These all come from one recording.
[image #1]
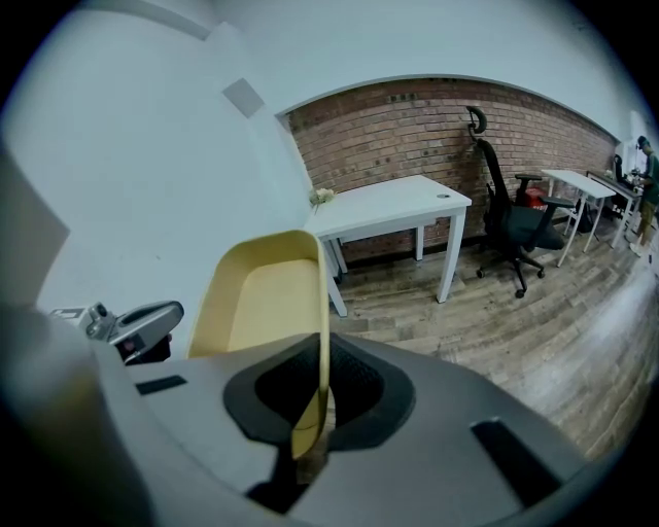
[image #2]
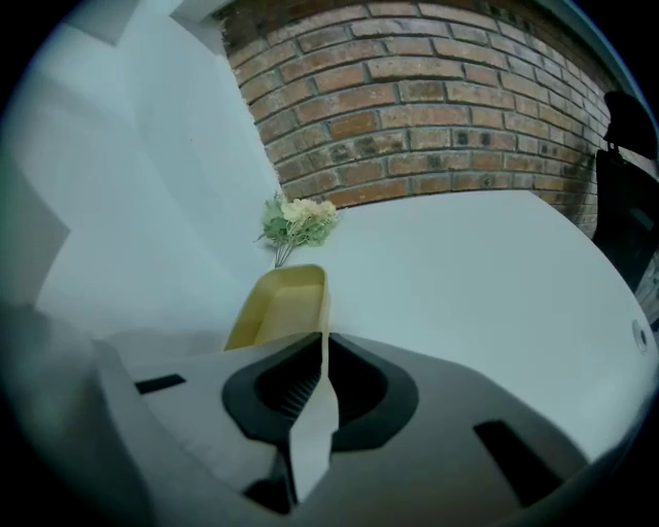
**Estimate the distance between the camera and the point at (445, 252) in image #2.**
About 22.5 cm from the camera.

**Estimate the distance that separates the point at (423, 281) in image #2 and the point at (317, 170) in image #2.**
Best guess: 36.2 cm.

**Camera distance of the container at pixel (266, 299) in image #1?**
Roughly 15.8 cm from the viewpoint.

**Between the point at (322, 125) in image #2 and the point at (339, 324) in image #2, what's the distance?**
Straight line: 42.1 cm.

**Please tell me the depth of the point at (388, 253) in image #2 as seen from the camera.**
Around 26.2 cm.

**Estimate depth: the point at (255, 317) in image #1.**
Depth: 15.1 cm.

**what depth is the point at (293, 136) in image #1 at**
The depth is 92.2 cm.

